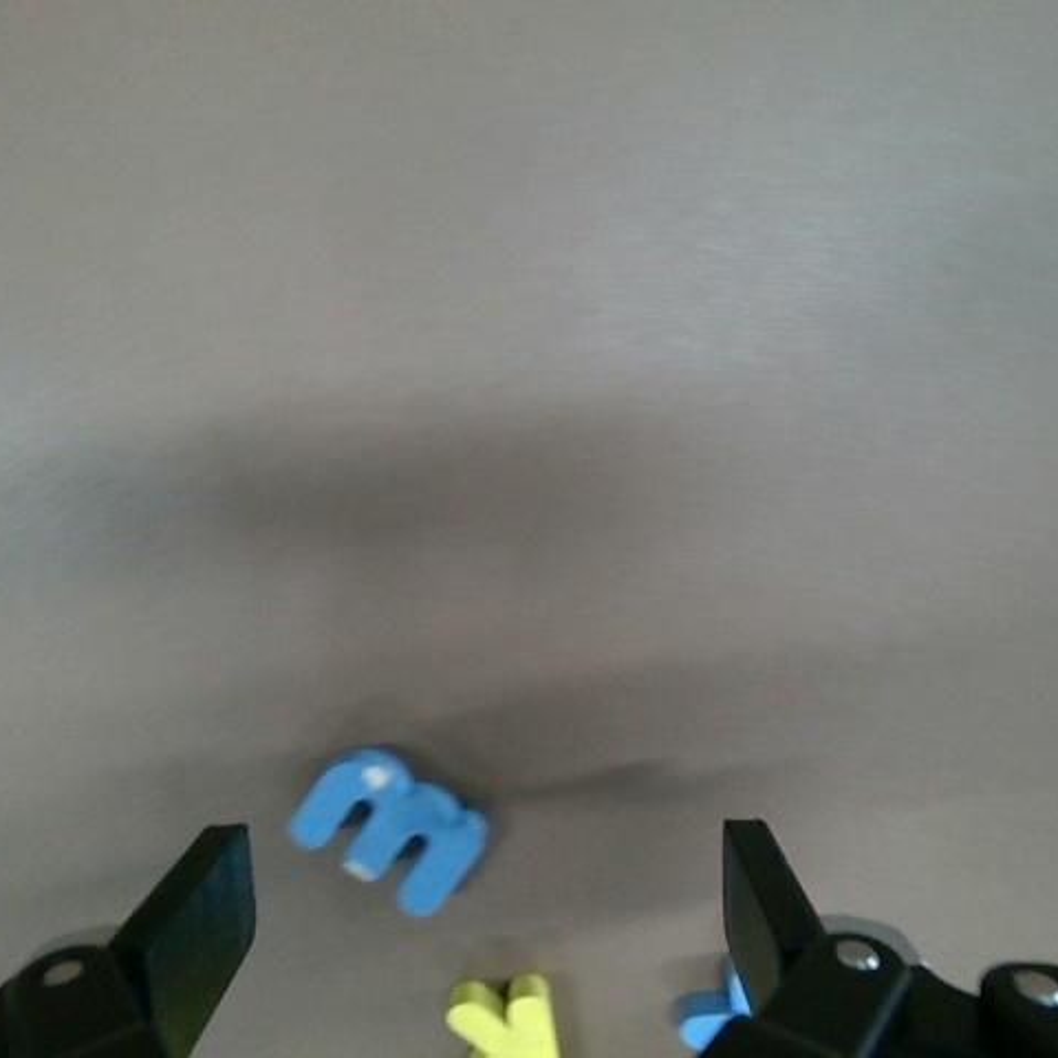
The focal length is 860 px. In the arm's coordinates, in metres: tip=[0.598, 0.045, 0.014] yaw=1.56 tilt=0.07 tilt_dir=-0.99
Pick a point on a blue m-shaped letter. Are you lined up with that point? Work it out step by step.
Blue m-shaped letter: at (386, 827)
Where the gripper would land: (497, 793)
Offset right in the image ≈ -0.023 m
Offset up in the image ≈ -0.004 m
Image right, in the arm's axes = (cos(yaw), sin(yaw)) = (cos(1.56), sin(1.56)) = (0.011, 1.000)
Image up, in the arm's axes = (-sin(yaw), cos(yaw)) = (-1.000, 0.011)
Move = offset right × image right + offset up × image up = -0.023 × (0.011, 1.000) + (-0.004) × (-1.000, 0.011) = (0.004, -0.023) m
Target = tip + move = (0.598, 0.045) + (0.004, -0.023) = (0.602, 0.022) m
Length of the move = √(0.004² + (-0.023)²) = 0.023 m
Lined up (within 0.02 m)? 0.023 ≥ 0.02, so no
